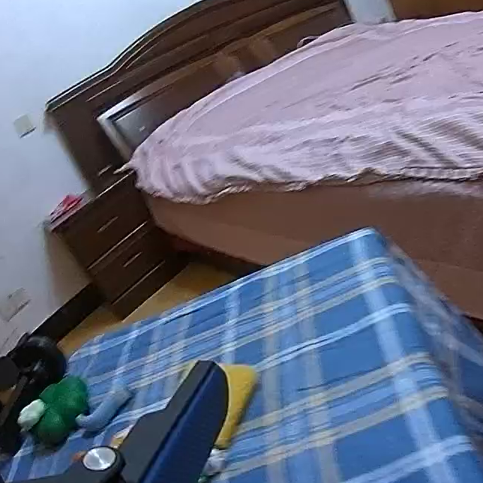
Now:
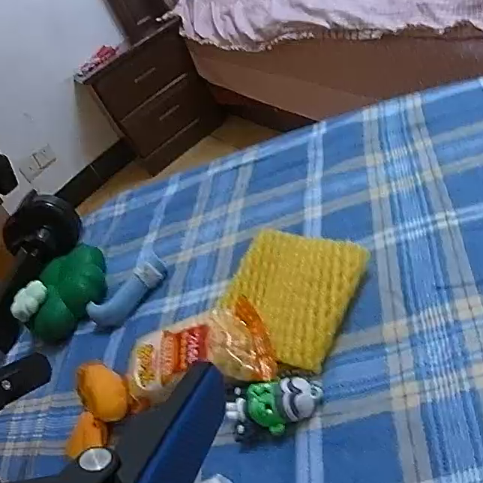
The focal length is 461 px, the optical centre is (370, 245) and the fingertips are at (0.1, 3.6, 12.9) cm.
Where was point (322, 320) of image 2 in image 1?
[229, 415]
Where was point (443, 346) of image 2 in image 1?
[299, 424]
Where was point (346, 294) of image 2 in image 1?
[243, 398]
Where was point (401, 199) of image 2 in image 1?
[284, 334]
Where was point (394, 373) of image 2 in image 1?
[269, 443]
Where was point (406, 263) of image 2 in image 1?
[282, 376]
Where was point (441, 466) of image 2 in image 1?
out of view
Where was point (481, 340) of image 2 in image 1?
[322, 418]
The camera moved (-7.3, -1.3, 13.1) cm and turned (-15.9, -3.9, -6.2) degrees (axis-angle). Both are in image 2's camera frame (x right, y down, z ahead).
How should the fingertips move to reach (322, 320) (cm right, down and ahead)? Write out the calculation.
Same point in image 1: (229, 415)
Lens distortion: too large to triangulate
Depth ≈ 22.5 cm
Right of the camera = (x − centre x) × depth ÷ focal length = (322 − 370) × 22.5 ÷ 461 = -2.3 cm
Down from the camera = (y − centre y) × depth ÷ focal length = (320 − 245) × 22.5 ÷ 461 = 3.7 cm
From the fingertips = (right, down, depth) − fingertips = (-2.3, 3.7, 22.5) − (0.1, 3.6, 12.9) = (-2.4, 0.1, 9.6) cm
Is that point where the fingertips would close? no
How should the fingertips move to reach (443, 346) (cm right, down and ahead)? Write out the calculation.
Same point in image 1: (299, 424)
Lens distortion: too large to triangulate
Depth ≈ 21.1 cm
Right of the camera = (x − centre x) × depth ÷ focal length = (443 − 370) × 21.1 ÷ 461 = 3.3 cm
Down from the camera = (y − centre y) × depth ÷ focal length = (346 − 245) × 21.1 ÷ 461 = 4.6 cm
From the fingertips = (right, down, depth) − fingertips = (3.3, 4.6, 21.1) − (0.1, 3.6, 12.9) = (3.2, 1.0, 8.2) cm
Is that point where the fingertips would close? no
